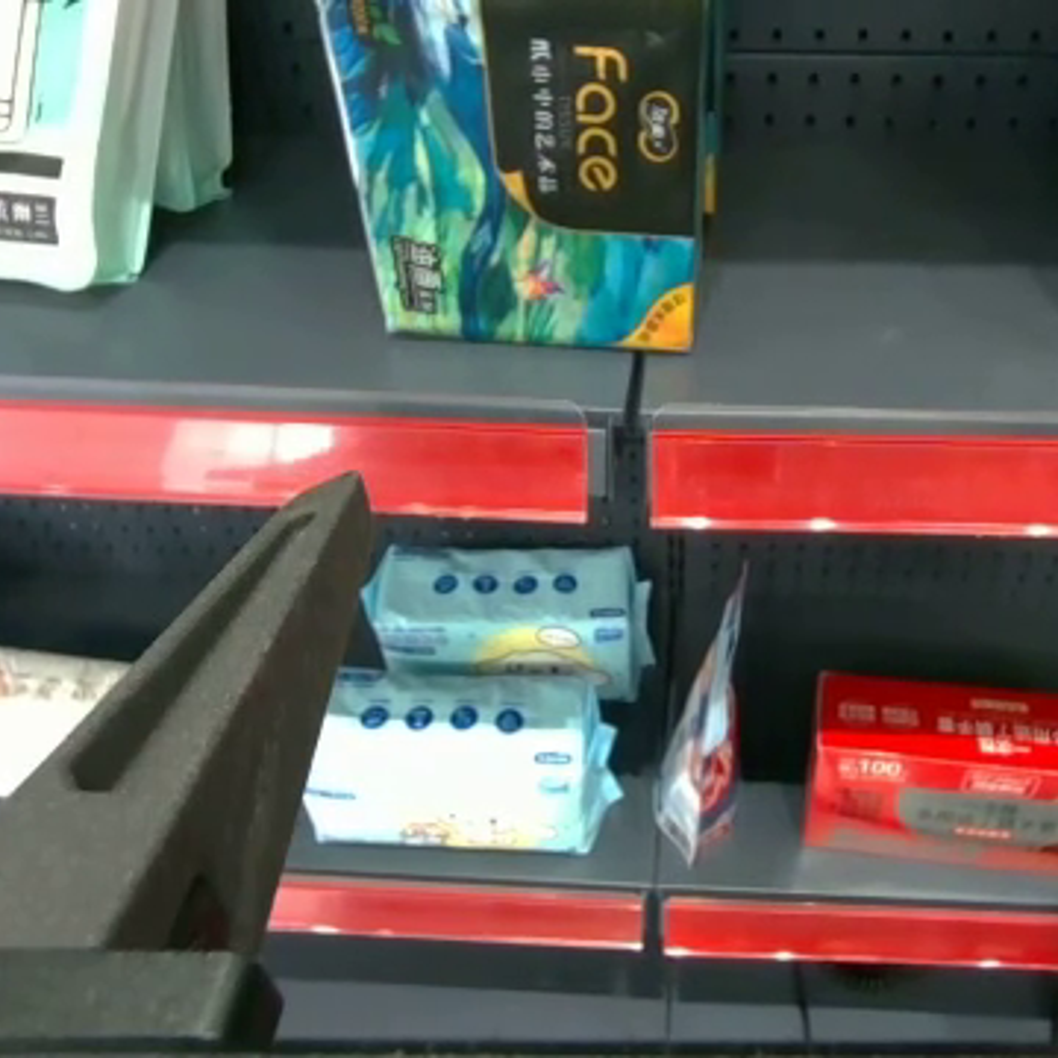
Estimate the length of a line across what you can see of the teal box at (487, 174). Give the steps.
Physical size: about 13.6 cm
Endpoints: (357, 174), (703, 174)
Size in pixels = 703 - 357 = 346 px
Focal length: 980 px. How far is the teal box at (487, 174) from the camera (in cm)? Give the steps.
Distance = focal length * physical size / size in pixels = 980 * 13.6 / 346 = 38.5 cm
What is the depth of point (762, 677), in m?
0.81
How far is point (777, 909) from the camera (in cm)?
66.8
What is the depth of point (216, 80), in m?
0.52
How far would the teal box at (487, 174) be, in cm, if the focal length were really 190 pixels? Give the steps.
Distance = focal length * physical size / size in pixels = 190 * 13.6 / 346 = 7.5 cm
